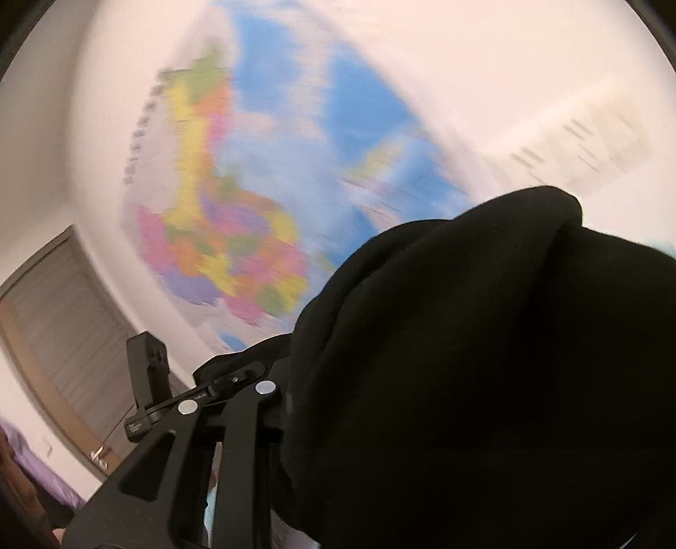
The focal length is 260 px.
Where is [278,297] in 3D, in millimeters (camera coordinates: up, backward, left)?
(-44, -486, 116)

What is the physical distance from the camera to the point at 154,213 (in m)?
0.52

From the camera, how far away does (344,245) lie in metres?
0.37

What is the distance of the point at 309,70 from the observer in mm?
242

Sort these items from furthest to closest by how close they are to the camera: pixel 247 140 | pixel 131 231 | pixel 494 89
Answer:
pixel 131 231 > pixel 247 140 > pixel 494 89

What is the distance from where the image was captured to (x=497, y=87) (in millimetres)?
182

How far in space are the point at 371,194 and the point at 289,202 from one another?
12.2cm

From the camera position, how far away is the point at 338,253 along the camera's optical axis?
0.38 m

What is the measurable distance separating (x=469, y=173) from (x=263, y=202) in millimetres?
290

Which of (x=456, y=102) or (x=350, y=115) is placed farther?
(x=350, y=115)

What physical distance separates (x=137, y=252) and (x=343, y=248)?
2.473ft

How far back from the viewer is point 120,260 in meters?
0.81

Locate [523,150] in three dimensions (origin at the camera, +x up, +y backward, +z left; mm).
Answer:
(134, -206, -199)

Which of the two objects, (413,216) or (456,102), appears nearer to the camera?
(456,102)

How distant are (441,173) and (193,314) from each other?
2.452 feet

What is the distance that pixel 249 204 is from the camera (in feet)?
1.28

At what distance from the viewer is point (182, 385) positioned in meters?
1.20
